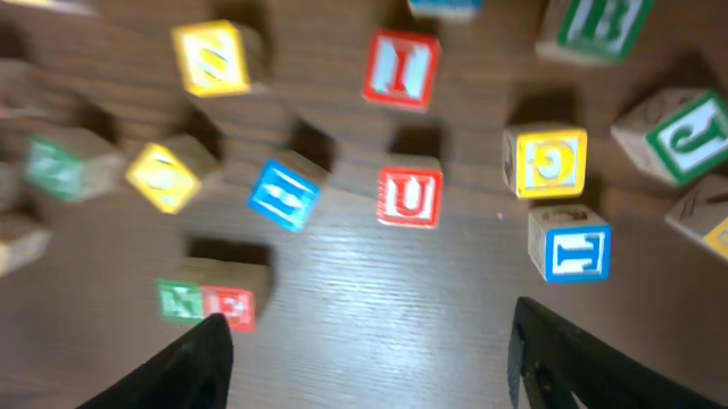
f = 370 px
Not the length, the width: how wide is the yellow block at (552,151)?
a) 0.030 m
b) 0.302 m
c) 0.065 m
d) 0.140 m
a)
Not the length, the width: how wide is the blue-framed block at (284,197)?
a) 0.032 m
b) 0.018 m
a)
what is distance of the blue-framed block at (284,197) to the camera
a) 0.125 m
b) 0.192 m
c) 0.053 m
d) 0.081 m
b)
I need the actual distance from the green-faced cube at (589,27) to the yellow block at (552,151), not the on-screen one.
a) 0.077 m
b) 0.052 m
b)
